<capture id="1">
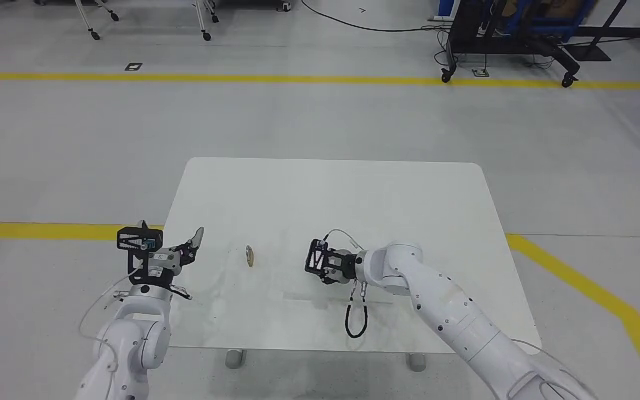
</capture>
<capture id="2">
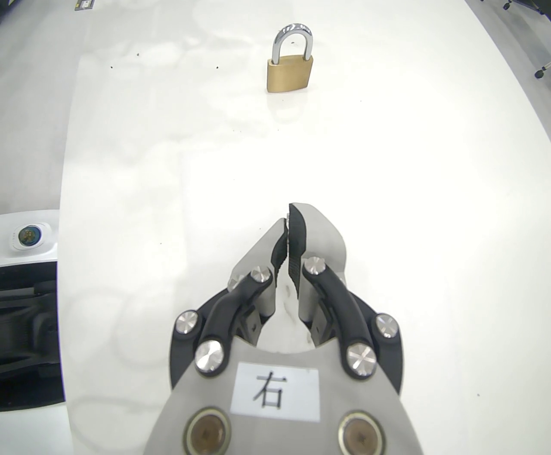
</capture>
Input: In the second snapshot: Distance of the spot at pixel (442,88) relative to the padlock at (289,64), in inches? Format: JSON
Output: {"value_in": 7.9}
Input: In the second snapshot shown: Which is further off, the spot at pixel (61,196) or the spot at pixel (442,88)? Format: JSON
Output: {"value": "spot at pixel (442,88)"}
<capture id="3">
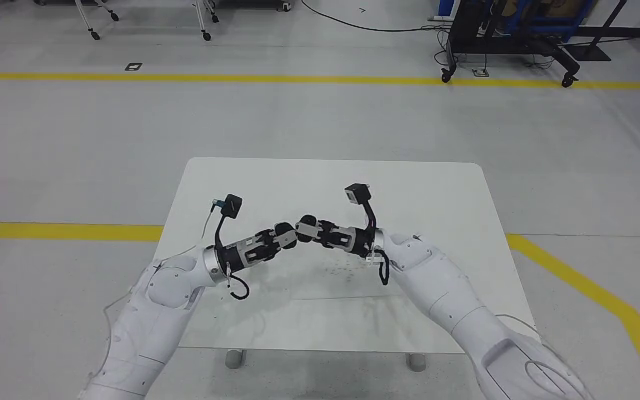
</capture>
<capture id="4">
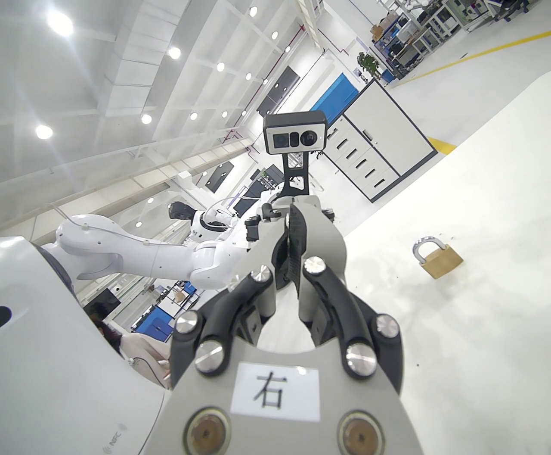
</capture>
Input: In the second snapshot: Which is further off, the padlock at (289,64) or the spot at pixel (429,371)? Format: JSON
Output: {"value": "padlock at (289,64)"}
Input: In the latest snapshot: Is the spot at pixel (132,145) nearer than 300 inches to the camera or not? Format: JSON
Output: {"value": true}
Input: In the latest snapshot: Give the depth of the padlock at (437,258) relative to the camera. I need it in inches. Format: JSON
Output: {"value_in": 10.6}
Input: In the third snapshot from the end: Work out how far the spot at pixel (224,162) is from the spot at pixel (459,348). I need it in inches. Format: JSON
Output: {"value_in": 10.5}
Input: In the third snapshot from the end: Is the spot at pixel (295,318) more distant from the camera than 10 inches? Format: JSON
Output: {"value": false}
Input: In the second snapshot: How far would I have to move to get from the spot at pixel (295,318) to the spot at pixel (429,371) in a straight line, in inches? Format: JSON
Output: {"value_in": 4.8}
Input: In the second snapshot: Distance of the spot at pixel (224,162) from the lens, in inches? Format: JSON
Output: {"value_in": 7.6}
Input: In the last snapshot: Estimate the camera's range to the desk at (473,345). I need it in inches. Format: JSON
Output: {"value_in": 7.7}
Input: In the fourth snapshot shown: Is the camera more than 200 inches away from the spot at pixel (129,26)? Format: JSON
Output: {"value": false}
